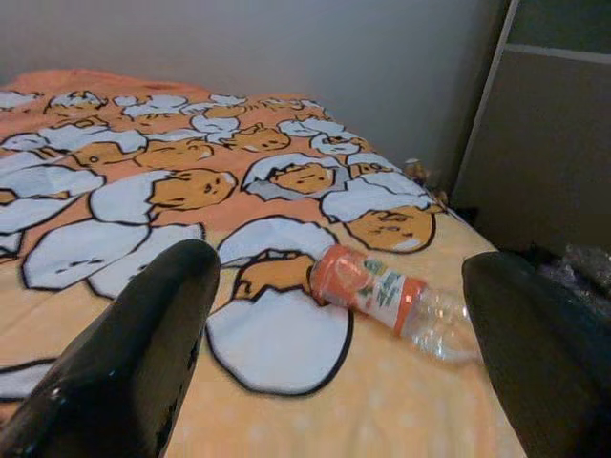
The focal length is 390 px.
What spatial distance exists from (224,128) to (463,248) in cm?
55.2

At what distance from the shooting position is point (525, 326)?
2.95 inches

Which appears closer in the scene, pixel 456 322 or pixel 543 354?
pixel 543 354

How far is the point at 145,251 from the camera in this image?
0.40 metres

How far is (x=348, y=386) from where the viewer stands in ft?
0.92

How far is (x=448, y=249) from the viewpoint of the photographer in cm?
45.3

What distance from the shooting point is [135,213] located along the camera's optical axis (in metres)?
0.47

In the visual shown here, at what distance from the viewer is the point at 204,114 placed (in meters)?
0.89

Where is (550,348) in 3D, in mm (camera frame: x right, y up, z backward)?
(42, -21, -67)

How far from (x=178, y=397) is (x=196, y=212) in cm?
42.3

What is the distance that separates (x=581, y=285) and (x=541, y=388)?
1036 millimetres

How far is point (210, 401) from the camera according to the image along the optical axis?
25.7 cm

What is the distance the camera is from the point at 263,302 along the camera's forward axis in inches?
13.49

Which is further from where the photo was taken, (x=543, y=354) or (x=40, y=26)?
(x=40, y=26)

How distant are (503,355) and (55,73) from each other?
1.23 metres

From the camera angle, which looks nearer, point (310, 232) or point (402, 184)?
point (310, 232)

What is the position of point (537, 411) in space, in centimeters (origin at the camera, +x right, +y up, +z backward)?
(4.2, -3.4, -7.2)
